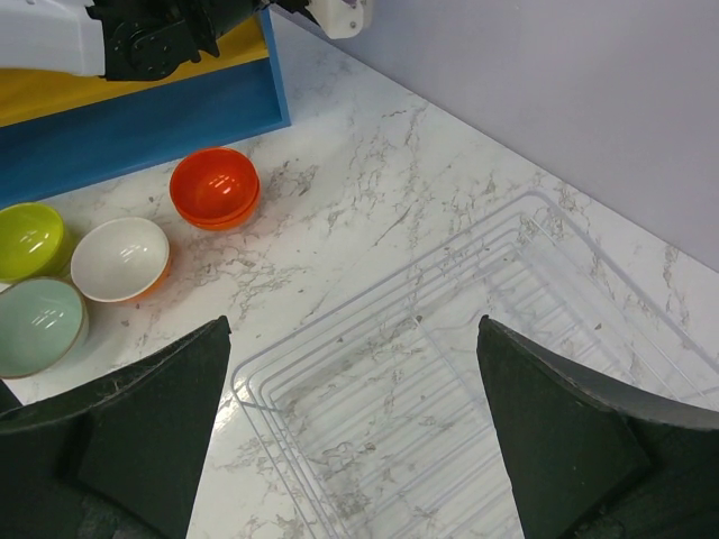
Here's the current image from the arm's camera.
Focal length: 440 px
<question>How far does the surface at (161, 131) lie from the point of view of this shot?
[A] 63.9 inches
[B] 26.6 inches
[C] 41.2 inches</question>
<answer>B</answer>
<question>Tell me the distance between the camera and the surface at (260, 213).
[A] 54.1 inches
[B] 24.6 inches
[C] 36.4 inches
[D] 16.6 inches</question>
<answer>B</answer>
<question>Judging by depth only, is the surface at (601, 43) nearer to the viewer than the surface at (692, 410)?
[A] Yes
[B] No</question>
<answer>B</answer>
